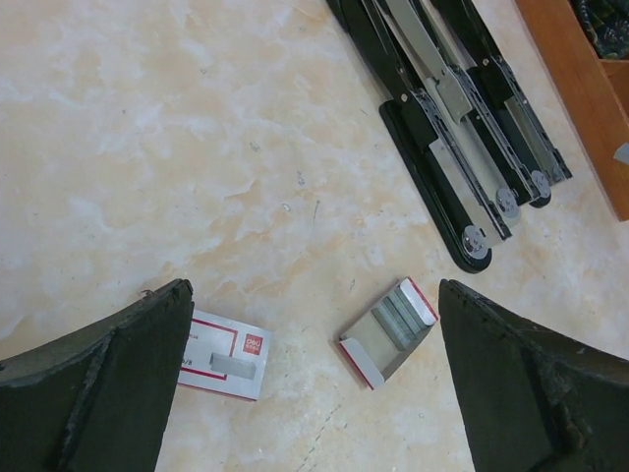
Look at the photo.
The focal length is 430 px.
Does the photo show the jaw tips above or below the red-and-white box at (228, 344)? above
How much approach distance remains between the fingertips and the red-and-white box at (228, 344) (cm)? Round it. 2 cm
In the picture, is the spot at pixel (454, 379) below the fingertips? yes
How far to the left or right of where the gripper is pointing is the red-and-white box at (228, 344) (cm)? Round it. left by 5 cm
